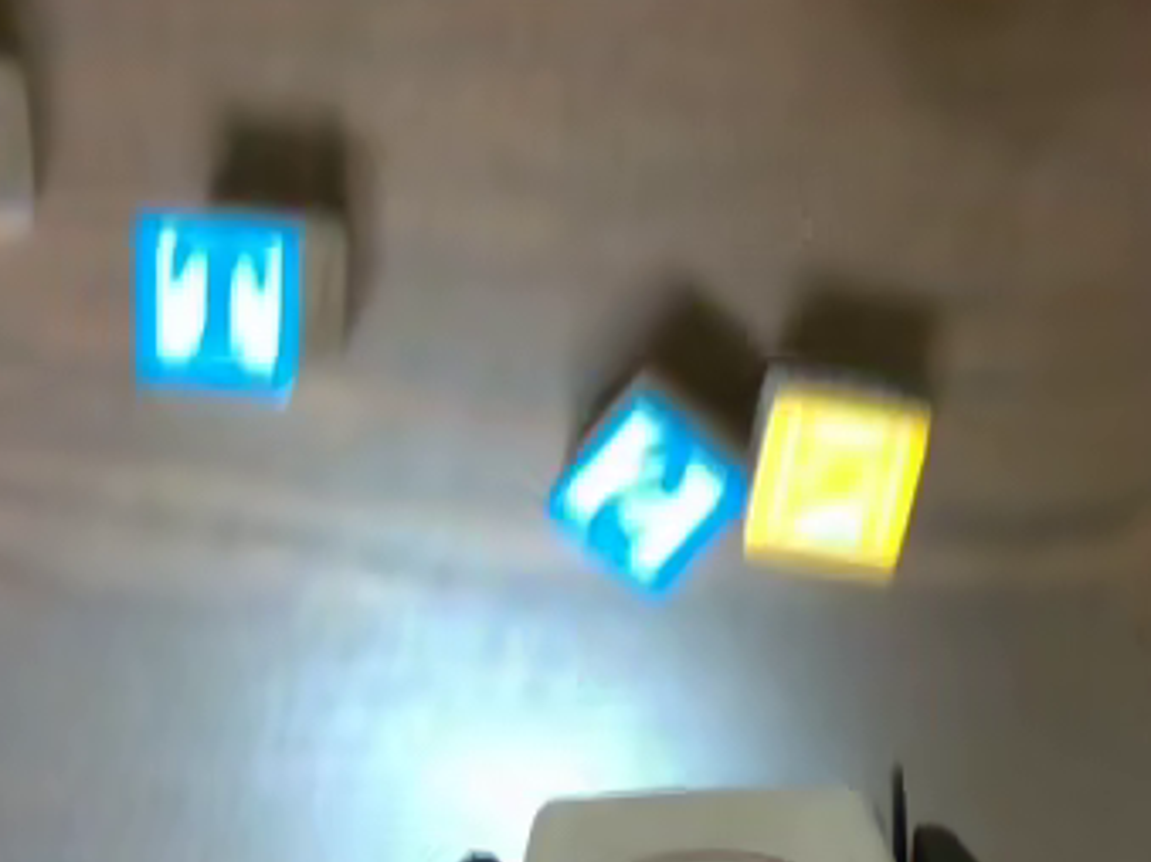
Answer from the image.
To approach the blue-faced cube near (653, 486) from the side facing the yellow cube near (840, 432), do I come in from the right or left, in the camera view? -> Right
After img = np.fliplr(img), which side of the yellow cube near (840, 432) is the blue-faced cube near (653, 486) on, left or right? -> Right
